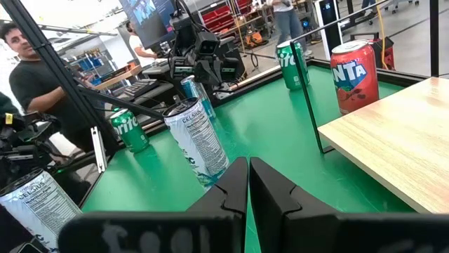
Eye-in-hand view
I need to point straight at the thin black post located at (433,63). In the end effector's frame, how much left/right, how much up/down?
right by 30.1 centimetres, up by 2.7 centimetres
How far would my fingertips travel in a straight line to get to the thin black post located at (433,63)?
39.8 centimetres
